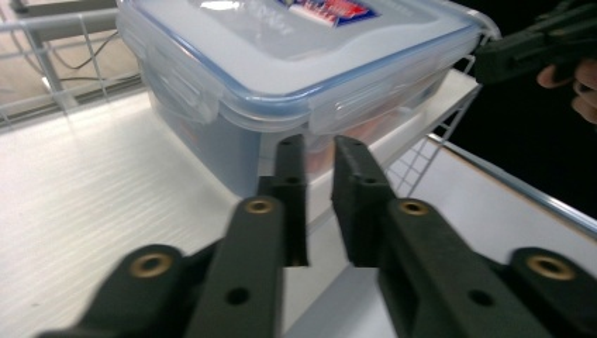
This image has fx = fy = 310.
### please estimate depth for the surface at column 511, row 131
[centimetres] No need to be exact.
68 centimetres

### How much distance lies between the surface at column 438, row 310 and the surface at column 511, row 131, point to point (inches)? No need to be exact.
31 inches

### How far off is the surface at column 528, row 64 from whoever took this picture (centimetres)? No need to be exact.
21 centimetres

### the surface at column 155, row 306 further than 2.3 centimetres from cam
Yes

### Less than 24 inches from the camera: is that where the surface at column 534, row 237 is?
Yes

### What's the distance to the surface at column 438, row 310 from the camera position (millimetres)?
49 millimetres

